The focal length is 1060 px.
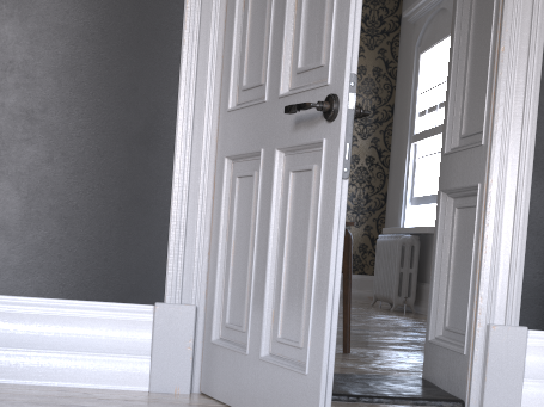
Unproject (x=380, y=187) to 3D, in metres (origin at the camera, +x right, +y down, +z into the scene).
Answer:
(1.36, -0.19, 13.37)

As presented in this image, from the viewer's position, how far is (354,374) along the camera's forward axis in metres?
4.81

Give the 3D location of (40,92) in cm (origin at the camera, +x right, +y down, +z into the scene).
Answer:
(-86, -41, 397)

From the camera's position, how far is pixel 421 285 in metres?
11.3

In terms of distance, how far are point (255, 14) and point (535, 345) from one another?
1672mm

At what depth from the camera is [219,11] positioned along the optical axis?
405cm

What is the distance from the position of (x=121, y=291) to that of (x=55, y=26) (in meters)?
1.00

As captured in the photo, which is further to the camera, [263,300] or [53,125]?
[53,125]

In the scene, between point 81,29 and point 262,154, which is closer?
point 262,154

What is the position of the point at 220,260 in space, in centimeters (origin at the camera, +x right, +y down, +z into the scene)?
(-19, 21, 391)

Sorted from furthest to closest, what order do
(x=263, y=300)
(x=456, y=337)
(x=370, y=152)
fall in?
(x=370, y=152) → (x=456, y=337) → (x=263, y=300)

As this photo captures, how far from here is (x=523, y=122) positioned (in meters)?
4.17

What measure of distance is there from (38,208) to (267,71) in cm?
103

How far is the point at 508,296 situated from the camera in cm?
414

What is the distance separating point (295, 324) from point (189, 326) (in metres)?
0.79

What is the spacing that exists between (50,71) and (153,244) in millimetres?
738

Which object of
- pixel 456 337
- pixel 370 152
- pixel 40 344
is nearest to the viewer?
pixel 40 344

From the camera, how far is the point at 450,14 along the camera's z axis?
37.3ft

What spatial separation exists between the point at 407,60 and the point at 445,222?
8.46m

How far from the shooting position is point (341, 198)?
120 inches

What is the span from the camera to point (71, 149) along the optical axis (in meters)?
3.97

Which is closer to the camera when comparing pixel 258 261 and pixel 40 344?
pixel 258 261

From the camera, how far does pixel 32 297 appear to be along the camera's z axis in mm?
3932
